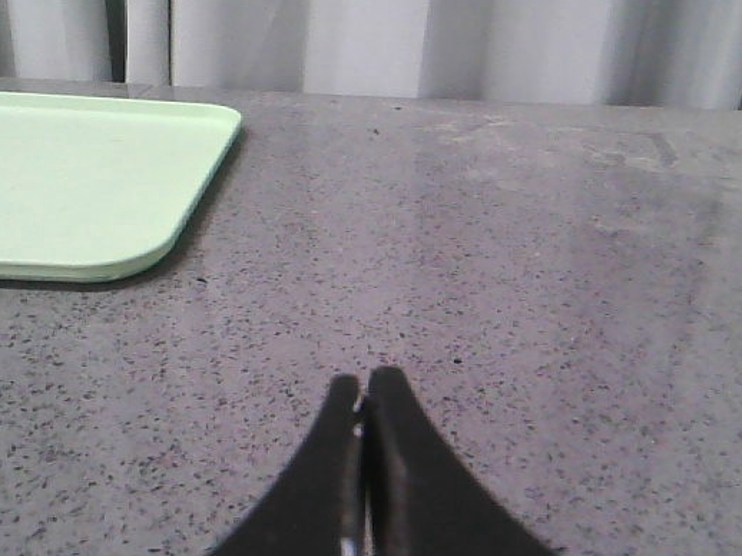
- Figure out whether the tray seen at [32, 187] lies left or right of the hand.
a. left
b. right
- a
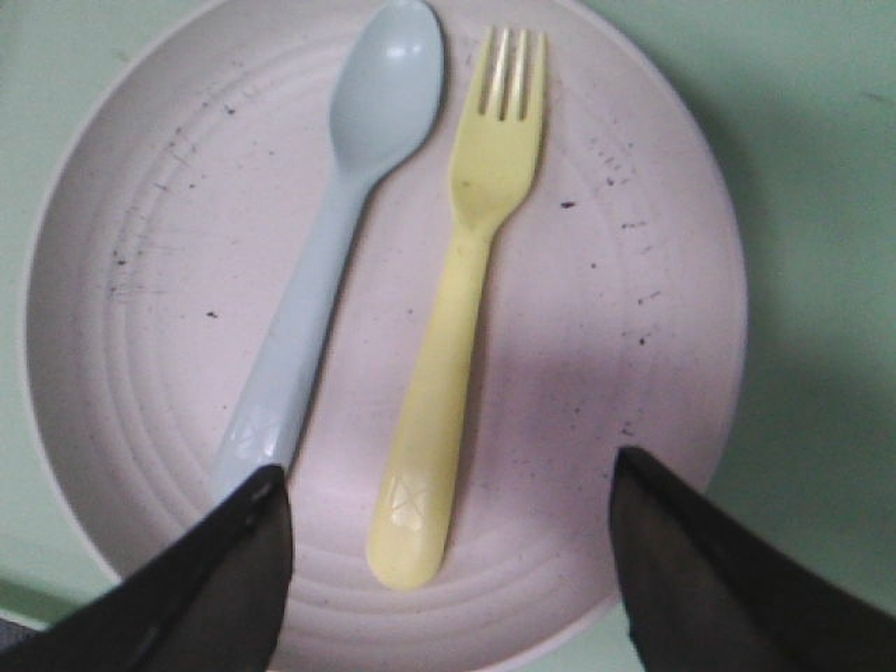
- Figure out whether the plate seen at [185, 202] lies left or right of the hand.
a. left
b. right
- a
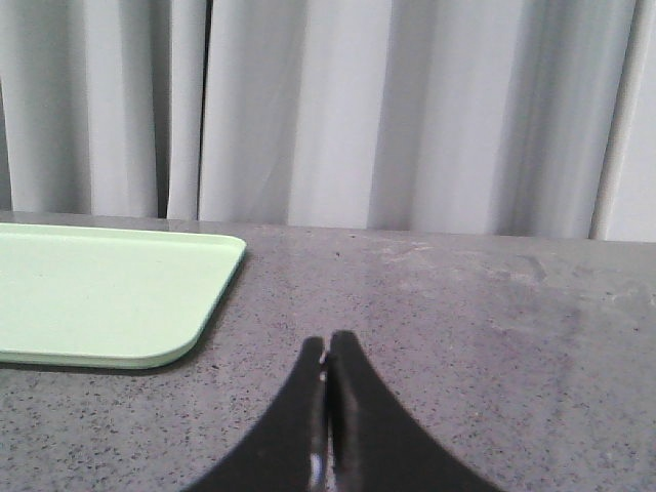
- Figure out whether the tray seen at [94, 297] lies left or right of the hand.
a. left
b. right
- a
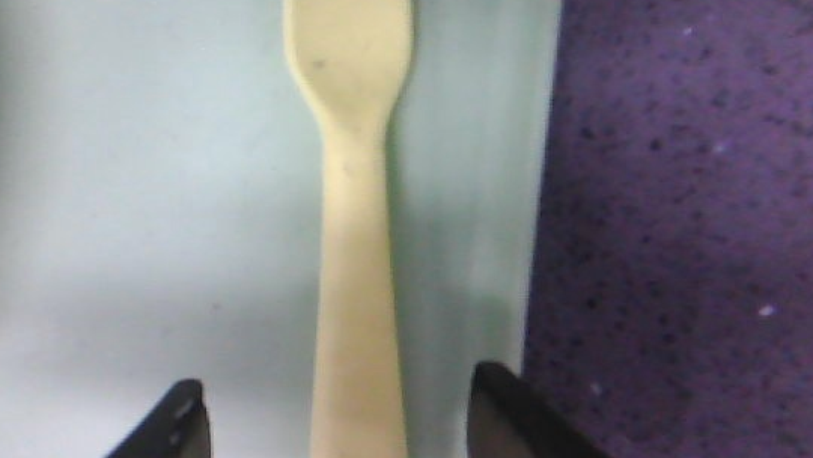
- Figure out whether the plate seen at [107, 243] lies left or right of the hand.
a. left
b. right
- a
